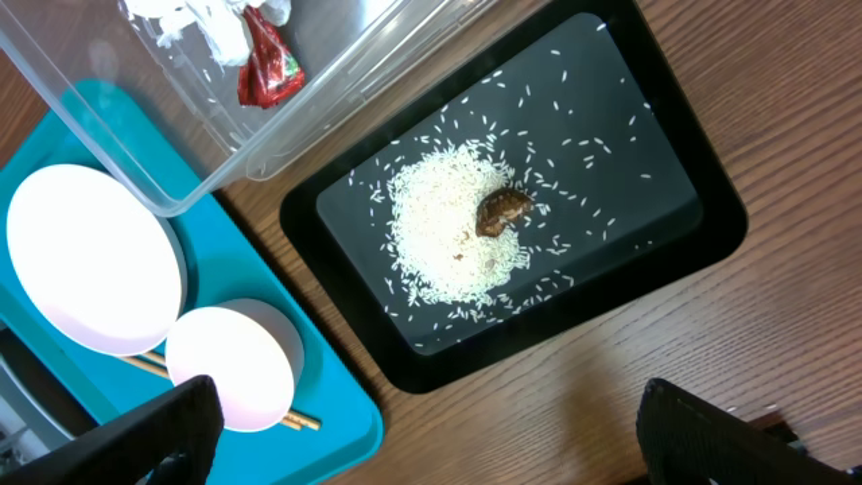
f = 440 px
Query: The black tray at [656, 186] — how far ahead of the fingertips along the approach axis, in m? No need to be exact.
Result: 0.22 meters forward.
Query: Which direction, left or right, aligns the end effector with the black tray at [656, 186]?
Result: It's right for the black tray at [656, 186].
